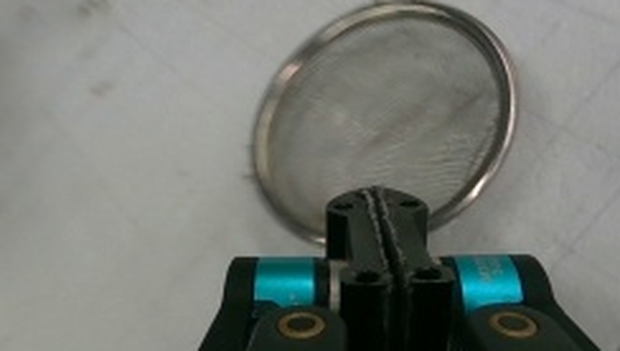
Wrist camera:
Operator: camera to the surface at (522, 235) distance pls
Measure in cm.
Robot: around 12.2 cm
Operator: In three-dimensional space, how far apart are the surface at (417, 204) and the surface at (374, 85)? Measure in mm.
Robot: around 60 mm
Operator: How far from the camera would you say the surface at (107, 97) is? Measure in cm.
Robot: around 21.8 cm
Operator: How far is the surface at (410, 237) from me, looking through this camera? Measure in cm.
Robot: around 8.7 cm
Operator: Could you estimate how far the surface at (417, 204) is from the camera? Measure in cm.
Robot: around 10.2 cm
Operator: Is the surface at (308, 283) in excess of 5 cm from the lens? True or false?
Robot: true
